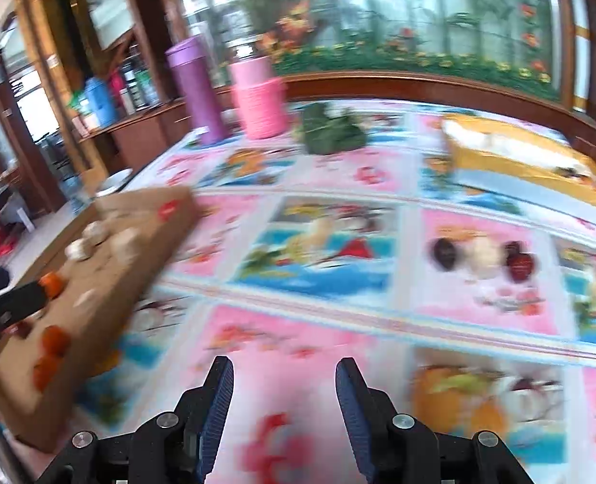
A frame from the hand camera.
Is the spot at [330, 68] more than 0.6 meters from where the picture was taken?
yes
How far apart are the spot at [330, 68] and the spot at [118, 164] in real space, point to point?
1.687 meters
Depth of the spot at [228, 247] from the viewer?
0.277 meters
